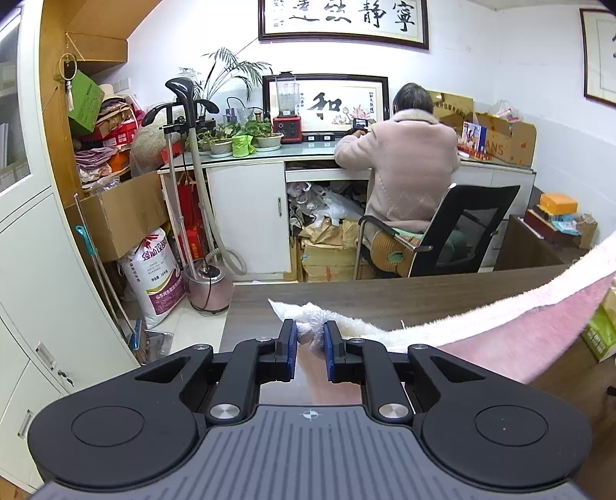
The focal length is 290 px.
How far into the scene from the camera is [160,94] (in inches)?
60.94

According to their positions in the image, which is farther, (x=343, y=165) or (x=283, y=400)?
(x=343, y=165)

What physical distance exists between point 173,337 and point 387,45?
88.06 inches

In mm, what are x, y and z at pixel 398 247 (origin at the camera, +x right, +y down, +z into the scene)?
(343, -50, 1063)

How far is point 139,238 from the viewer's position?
49.96 inches

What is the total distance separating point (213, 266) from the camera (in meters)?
1.52

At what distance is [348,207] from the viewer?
5.169 feet

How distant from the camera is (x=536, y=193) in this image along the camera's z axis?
1388 millimetres

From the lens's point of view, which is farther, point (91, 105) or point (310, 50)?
point (310, 50)

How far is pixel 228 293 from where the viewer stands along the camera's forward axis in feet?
5.04

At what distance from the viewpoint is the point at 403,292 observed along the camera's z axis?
1.910 ft

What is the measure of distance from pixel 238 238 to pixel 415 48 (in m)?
1.75

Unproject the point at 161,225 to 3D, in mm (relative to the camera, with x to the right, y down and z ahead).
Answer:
(-855, -201, 1507)

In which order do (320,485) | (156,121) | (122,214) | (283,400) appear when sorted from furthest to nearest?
1. (156,121)
2. (122,214)
3. (283,400)
4. (320,485)

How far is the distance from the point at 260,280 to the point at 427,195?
108.4cm

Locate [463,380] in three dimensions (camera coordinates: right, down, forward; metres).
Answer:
(0.048, 0.038, 0.075)

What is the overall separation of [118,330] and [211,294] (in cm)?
54.5

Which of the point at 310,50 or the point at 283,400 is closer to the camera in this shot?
the point at 283,400

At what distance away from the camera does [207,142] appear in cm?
138.5

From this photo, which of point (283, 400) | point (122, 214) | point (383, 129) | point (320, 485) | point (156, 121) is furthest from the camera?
point (156, 121)

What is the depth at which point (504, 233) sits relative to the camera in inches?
60.79

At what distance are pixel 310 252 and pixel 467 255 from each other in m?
0.83

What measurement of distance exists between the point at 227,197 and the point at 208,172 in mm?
168
